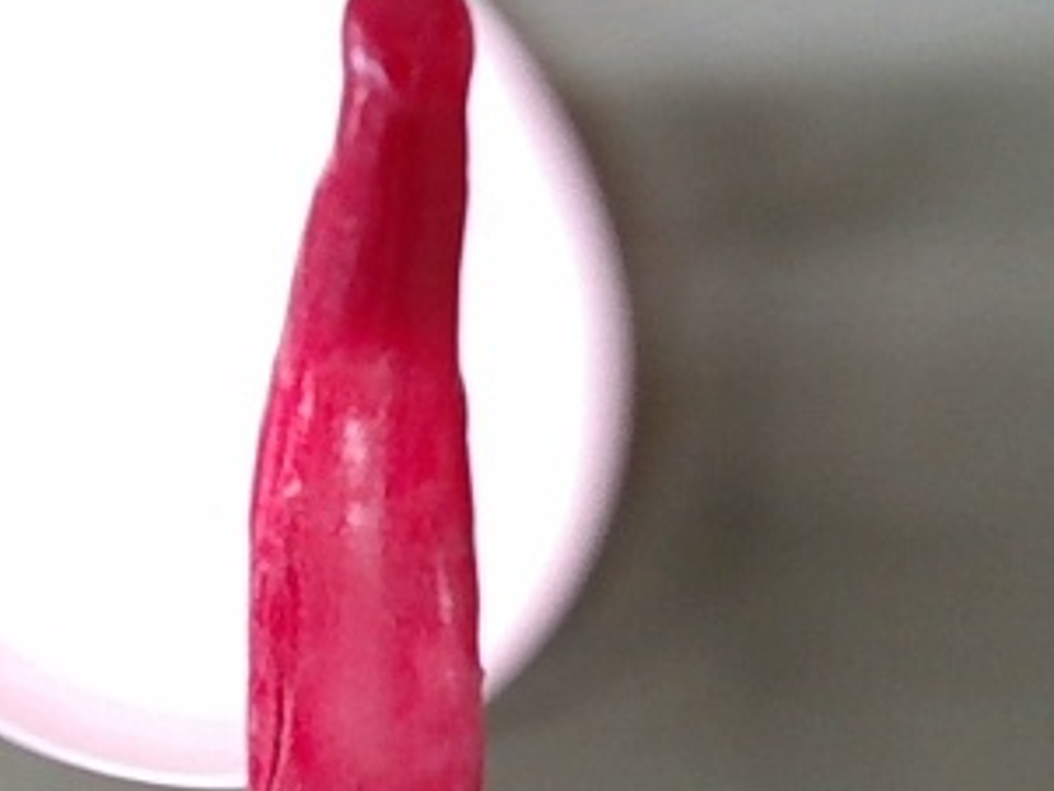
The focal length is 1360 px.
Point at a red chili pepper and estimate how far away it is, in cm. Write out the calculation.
Position in the image: (362, 575)
Edges: (250, 602), (477, 602)
Apparent size = 477 - 250 = 227 px
Physical size ~ 2.4 cm
Distance from the camera = focal length * physical size / apparent size = 1360 * 2.4 / 227 = 14.4 cm
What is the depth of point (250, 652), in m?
0.145
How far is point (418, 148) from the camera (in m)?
0.132
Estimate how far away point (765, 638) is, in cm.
28.7
